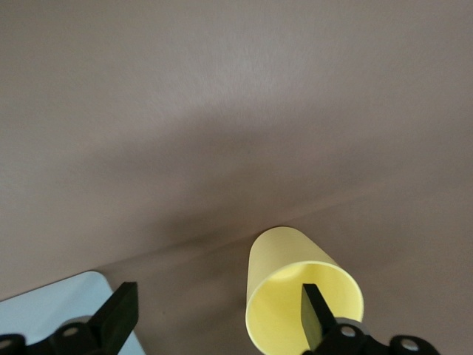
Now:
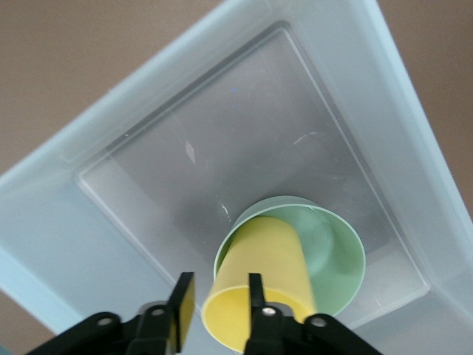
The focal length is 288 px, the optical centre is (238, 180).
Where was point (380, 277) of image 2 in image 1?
out of view
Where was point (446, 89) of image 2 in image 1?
[224, 341]
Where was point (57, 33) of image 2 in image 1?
out of view
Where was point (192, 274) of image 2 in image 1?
on the gripper
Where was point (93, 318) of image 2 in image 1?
on the gripper
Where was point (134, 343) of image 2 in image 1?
on the gripper
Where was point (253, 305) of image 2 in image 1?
on the gripper
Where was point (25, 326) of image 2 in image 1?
out of view
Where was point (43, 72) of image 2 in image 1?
out of view
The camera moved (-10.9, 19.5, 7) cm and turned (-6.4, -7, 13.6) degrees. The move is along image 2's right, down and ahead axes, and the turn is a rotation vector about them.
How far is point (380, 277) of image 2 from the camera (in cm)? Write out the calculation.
In image 1: out of view, so can't triangulate
Estimated depth ≈ 28.3 cm
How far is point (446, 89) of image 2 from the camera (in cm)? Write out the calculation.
In image 1: (224, 341)
Lens distortion: small
With the camera's turn undone = (224, 341) rotated by (6.4, 7, -13.6) degrees = (292, 297)
Shift in y = 297 - 89 = 208 px
Pixels from centre = 297 - 180 = 117 px
Depth = (focal length * move down - pixels from centre * move ahead) / shift = (288 * 19.5 - 117 * 7) / 208 = (5616 - 819) / 208 = 4797 / 208 = 23.1 cm
